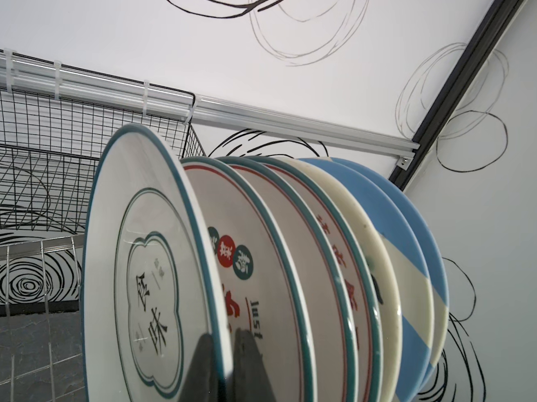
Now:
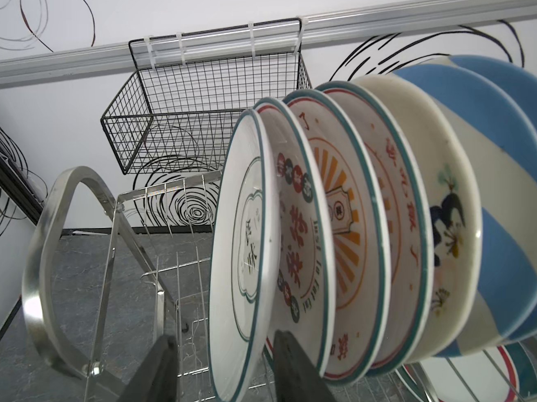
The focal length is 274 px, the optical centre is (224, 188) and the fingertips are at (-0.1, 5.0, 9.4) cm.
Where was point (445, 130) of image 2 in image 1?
[363, 216]
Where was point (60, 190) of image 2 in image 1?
out of view
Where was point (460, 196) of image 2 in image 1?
[376, 276]
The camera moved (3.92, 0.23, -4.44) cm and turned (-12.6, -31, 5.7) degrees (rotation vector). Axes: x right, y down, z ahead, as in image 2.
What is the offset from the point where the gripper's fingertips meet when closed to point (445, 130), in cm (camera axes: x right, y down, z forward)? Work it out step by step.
In image 1: (363, 216)
Lens distortion: small
Without the rotation = (363, 216) rotated by (12.6, 31, -5.7) degrees = (665, 117)
Shift in x = 665 - 445 = 220 px
Pixels from centre = 665 - 224 = 441 px
Depth = (focal length × move right - pixels from centre × move ahead) / shift = (274 × 3.92 - 441 × (-4.44)) / 220 = (1074.08 - (-1958.04)) / 220 = 3032.12 / 220 = 13.8 cm
Right of the camera = (x - centre x) × depth / focal length = (445 - 224) × 13.8 / 274 = 11.1 cm
Down from the camera = (y - centre y) × depth / focal length = (130 - 188) × 13.8 / 274 = -2.9 cm
Offset = (right, down, depth) - fingertips = (11.1, -2.9, 13.8) - (-0.1, 5.0, 9.4) = (11.2, -7.9, 4.4) cm
Between the fingers? no
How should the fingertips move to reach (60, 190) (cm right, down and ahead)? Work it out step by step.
In image 1: out of view, so can't triangulate
Estimated depth ≈ 22.2 cm
Right of the camera = (x - centre x) × depth / focal length = (60 - 224) × 22.2 / 274 = -13.3 cm
Down from the camera = (y - centre y) × depth / focal length = (190 - 188) × 22.2 / 274 = 0.2 cm
Offset = (right, down, depth) - fingertips = (-13.3, 0.2, 22.2) - (-0.1, 5.0, 9.4) = (-13.2, -4.8, 12.8) cm
Between the fingers? no
